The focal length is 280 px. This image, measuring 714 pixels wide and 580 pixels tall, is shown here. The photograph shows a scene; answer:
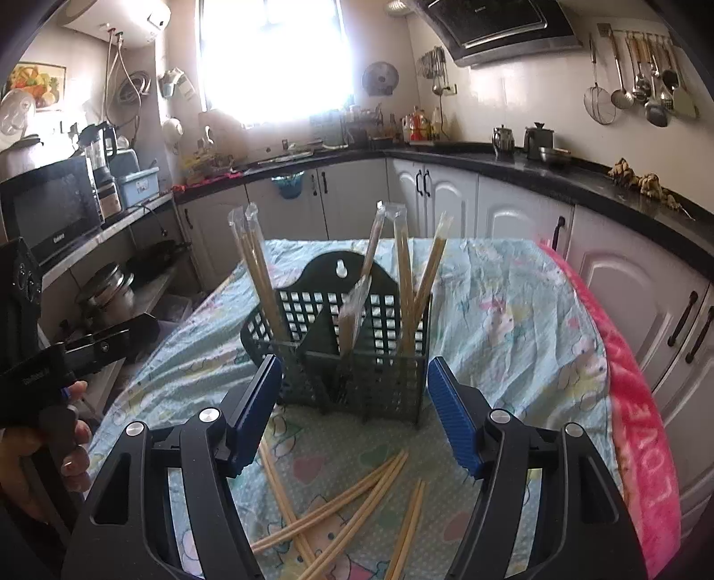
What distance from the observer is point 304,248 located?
69.3 centimetres

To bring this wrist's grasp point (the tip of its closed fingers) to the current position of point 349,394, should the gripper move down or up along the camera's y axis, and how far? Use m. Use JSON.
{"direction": "down", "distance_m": 0.065}

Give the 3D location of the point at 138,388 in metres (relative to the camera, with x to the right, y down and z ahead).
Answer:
(-0.352, 0.155, 0.324)

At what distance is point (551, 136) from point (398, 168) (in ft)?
2.722

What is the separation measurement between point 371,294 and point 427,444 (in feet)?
0.535

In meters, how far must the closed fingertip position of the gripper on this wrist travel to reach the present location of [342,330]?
0.054

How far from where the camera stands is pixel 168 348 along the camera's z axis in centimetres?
41.0

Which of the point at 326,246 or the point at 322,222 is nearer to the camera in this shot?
the point at 326,246

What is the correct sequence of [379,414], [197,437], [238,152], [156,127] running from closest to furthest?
1. [197,437]
2. [379,414]
3. [156,127]
4. [238,152]

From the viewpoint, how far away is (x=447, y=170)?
37.55 inches

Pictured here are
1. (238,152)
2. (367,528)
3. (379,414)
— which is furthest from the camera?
(238,152)

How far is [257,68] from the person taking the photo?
1.430m

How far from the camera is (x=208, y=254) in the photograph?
1.471m

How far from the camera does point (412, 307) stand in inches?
9.81

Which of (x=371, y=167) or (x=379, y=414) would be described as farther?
(x=371, y=167)

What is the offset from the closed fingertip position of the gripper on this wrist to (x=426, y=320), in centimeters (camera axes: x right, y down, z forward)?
(6.5, -1.1, 11.7)

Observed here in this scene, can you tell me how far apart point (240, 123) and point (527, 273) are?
198.5 cm

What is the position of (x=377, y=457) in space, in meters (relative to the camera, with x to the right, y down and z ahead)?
(0.023, 0.161, 0.234)

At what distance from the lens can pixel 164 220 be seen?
126.5 centimetres

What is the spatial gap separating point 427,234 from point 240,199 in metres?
1.023

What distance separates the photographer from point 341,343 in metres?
0.208

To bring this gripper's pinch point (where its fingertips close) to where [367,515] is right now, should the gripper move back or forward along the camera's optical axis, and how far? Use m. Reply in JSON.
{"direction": "forward", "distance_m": 0.049}

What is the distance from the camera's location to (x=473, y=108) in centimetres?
127.8

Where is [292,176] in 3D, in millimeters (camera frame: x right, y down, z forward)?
(-313, -592, 1284)

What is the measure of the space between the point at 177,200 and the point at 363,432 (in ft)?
5.137

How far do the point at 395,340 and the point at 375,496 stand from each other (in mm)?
166

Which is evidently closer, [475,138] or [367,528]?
[367,528]
